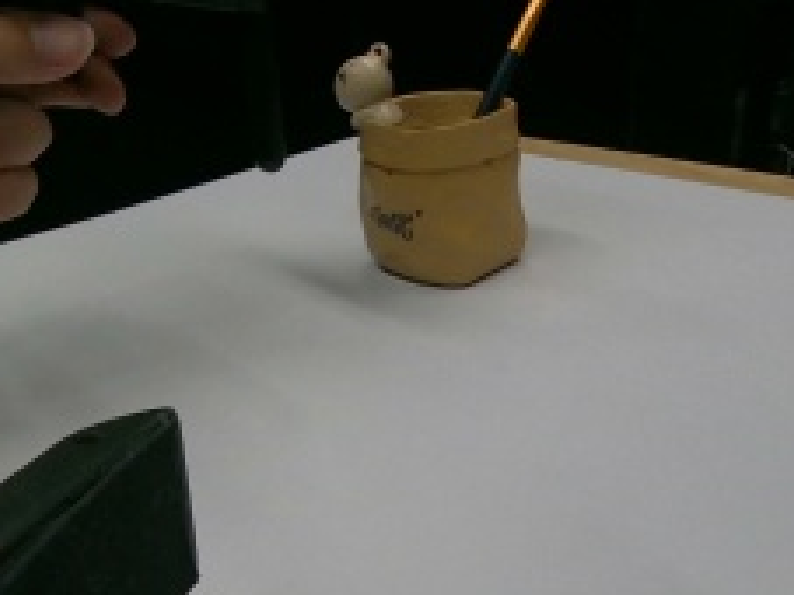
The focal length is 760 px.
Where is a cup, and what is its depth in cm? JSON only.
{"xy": [442, 159], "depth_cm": 33.6}
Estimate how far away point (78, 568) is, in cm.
6.8
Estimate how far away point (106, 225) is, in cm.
49.2
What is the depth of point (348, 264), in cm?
40.4
